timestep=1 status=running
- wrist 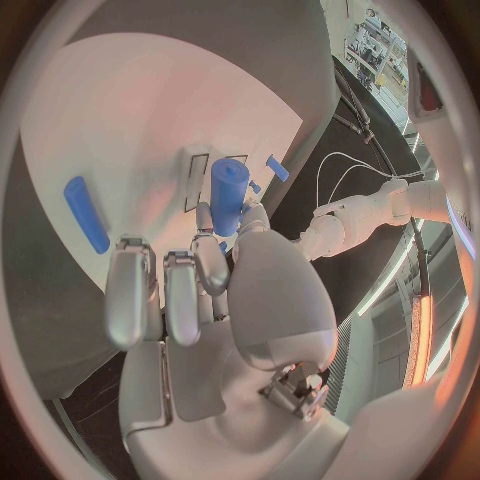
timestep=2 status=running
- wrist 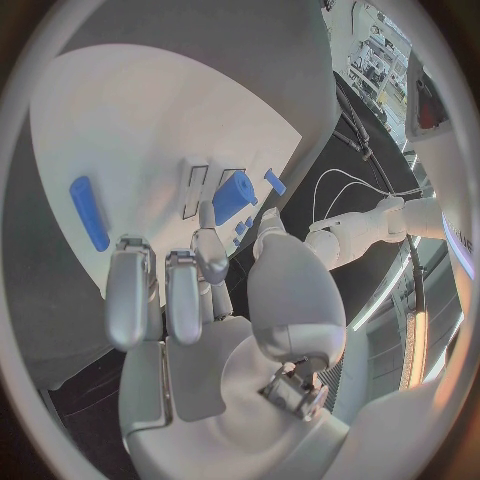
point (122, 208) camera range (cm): 8.7
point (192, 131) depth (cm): 9.3
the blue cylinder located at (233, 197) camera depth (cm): 13.8
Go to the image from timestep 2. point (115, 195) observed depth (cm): 7.6
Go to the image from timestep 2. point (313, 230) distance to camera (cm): 31.9
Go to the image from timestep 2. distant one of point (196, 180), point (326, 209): point (326, 209)
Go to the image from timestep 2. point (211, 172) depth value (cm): 12.5
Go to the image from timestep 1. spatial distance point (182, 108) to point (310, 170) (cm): 67.7
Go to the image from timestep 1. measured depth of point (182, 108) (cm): 7.3
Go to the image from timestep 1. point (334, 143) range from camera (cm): 47.6
